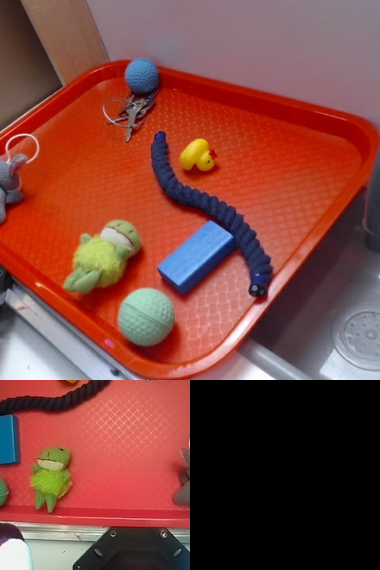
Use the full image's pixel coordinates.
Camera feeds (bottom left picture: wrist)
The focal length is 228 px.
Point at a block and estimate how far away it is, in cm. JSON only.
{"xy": [7, 440], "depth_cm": 28.4}
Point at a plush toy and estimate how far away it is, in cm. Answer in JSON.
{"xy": [52, 477], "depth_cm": 26.6}
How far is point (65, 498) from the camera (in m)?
0.288
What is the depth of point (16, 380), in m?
0.308
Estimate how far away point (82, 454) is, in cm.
29.3
